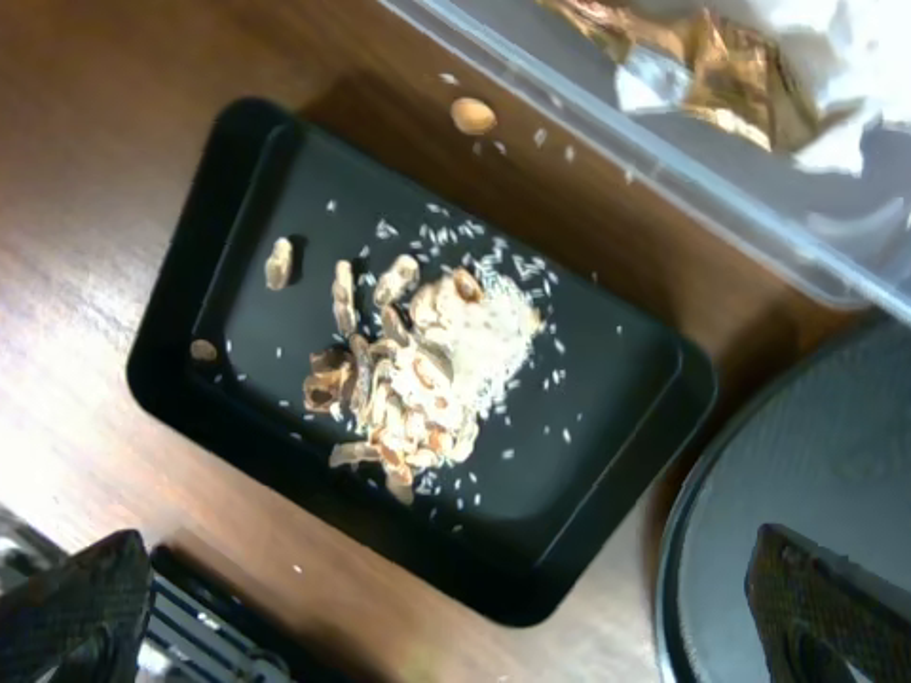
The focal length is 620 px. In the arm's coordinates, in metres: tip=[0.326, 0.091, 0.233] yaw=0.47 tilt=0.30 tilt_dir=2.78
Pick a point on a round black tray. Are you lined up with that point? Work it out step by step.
Round black tray: pixel (872, 477)
Spot straight below the gripper: (545, 302)
Gap right in the image ≈ 0.170 m
Gap up in the image ≈ -0.083 m
Image right, in the arm's axes = (cos(yaw), sin(yaw)) = (cos(0.47), sin(0.47)) = (0.892, 0.453)
Image up, in the arm's axes = (-sin(yaw), cos(yaw)) = (-0.453, 0.892)
Move = gap right × image right + gap up × image up = 0.170 × (0.892, 0.453) + (-0.083) × (-0.453, 0.892) = (0.189, 0.003) m
Target = tip + move = (0.326, 0.091) + (0.189, 0.003) = (0.515, 0.094) m
Distance to move = √(0.189² + 0.003²) = 0.189 m
Lined up (within 0.02 m)? 0.189 ≥ 0.02, so no
